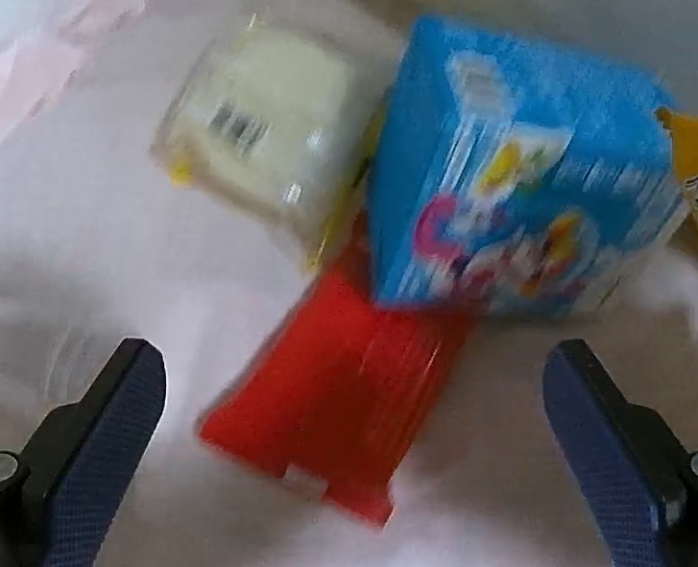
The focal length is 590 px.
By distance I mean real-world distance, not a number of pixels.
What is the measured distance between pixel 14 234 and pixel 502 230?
0.648ft

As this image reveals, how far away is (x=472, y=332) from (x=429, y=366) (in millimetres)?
27

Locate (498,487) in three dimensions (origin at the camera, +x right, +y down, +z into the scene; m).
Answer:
(0.051, 0.073, 0.195)

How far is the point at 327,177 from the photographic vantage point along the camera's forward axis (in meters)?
0.231

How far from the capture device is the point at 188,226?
0.240m

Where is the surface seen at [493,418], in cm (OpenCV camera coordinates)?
(5.2, 5.1, 20.9)

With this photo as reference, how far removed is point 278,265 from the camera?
235 millimetres

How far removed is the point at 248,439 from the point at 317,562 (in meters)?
0.047

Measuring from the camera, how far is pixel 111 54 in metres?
0.293

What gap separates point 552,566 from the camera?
0.588 ft

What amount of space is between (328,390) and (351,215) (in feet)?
0.248

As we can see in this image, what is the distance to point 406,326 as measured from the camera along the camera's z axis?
8.45 inches

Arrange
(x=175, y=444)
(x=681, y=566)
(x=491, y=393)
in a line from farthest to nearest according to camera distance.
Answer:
(x=491, y=393) → (x=175, y=444) → (x=681, y=566)

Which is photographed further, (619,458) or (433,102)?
(433,102)

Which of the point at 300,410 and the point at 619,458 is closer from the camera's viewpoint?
the point at 619,458

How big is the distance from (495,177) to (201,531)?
14.4 cm

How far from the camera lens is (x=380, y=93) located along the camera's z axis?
0.233 meters

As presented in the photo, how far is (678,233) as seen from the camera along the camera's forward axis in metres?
0.262

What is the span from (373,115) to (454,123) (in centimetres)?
8.3

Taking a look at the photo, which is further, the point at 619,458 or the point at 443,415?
the point at 443,415

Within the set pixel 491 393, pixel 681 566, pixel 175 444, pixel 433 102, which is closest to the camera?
pixel 681 566

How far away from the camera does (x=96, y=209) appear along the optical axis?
0.239m

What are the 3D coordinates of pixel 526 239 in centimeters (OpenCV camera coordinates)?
(5.8, -1.4, 18.8)
